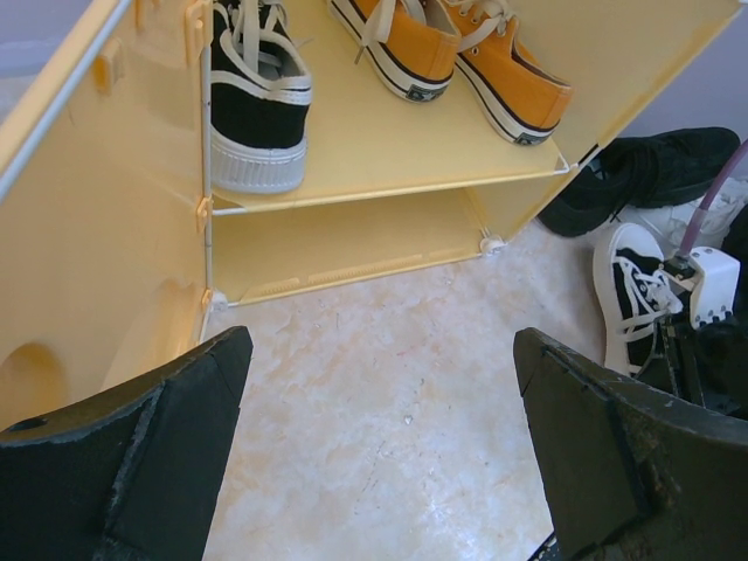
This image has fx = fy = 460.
Operator: In a horizontally flipped copy of this image, which side of the orange sneaker at (x=409, y=37) would the black-and-white shoe at (x=261, y=81) be on, left or right?
Robot: right
Operator: To make the black-and-white shoe at (x=261, y=81) bump the orange sneaker at (x=409, y=37) by a sideways shove, should the shove go leftward or rightward, as the camera sees it?
Robot: rightward
